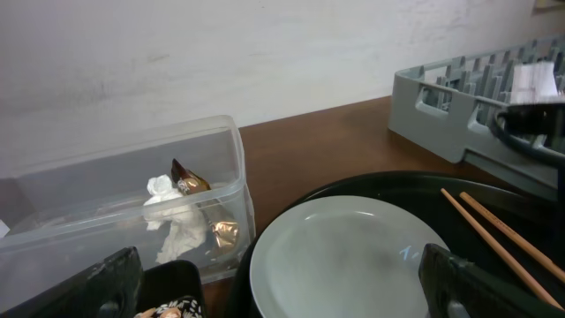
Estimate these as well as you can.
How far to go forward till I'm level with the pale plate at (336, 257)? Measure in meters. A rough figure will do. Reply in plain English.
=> The forward offset of the pale plate at (336, 257) from the gripper's fingertips along the gripper's axis is 0.15 m.
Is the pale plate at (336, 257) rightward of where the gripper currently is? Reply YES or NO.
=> YES
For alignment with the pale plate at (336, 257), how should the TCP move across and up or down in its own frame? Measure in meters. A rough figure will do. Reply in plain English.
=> In the gripper's frame, pointing the fingers straight at the pale plate at (336, 257) calls for a shift of 0.06 m right and 0.15 m down.
